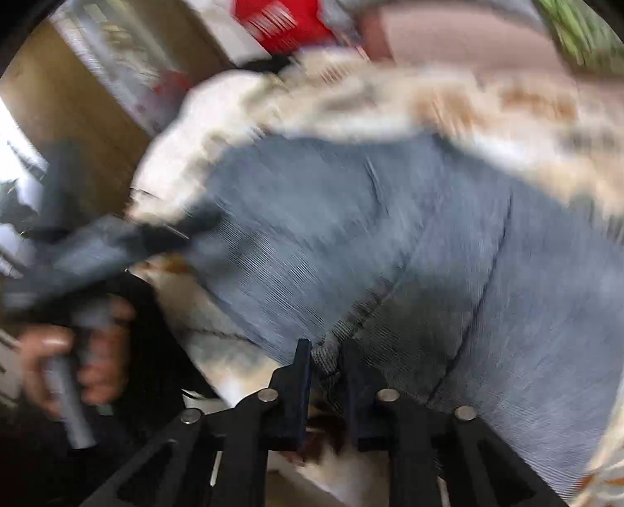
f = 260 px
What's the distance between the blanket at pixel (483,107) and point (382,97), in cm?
~13.3 cm
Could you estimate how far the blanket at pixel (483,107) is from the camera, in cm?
About 19.4 cm from the camera.
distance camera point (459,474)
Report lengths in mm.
40 mm or so.
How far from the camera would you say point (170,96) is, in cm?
Approximately 90.0 cm.
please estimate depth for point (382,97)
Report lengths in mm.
It's roughly 280 mm from the lens.
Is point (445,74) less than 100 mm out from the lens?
no
